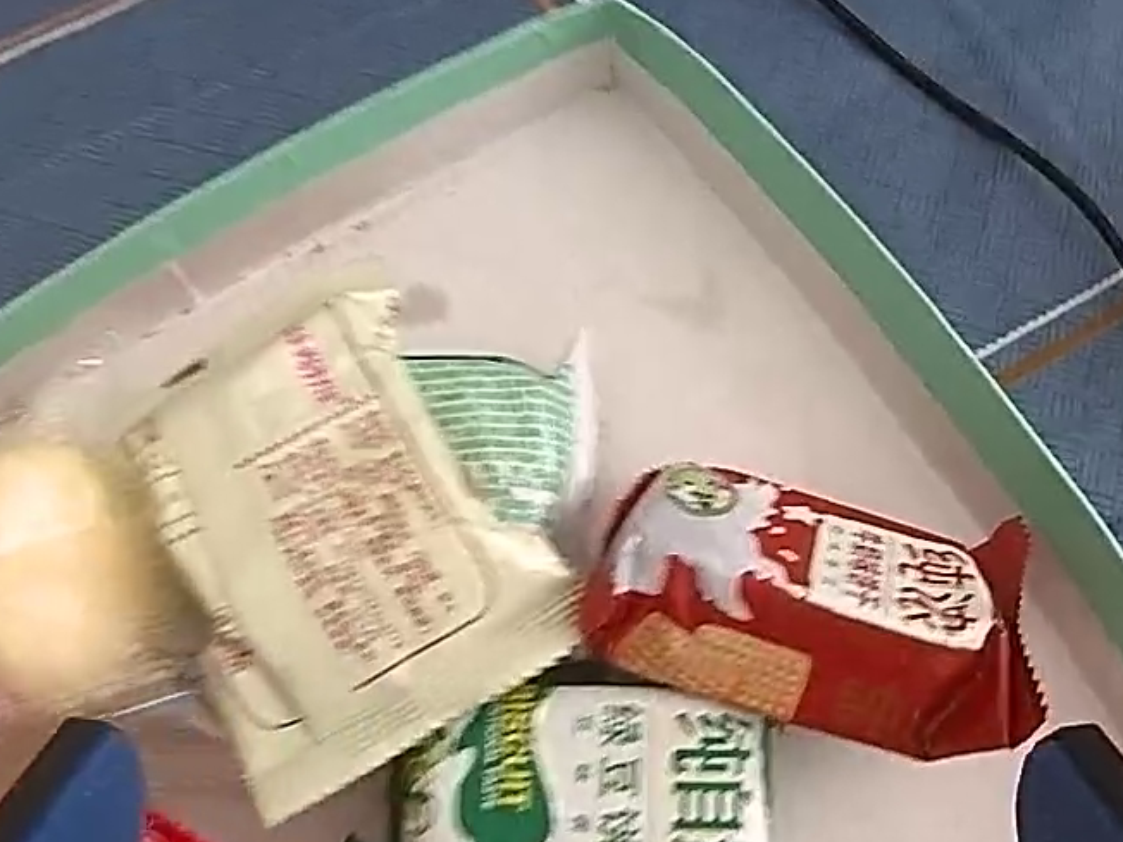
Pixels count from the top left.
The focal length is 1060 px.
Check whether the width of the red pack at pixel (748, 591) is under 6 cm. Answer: yes
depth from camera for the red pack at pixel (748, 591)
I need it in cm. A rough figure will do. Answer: 16 cm
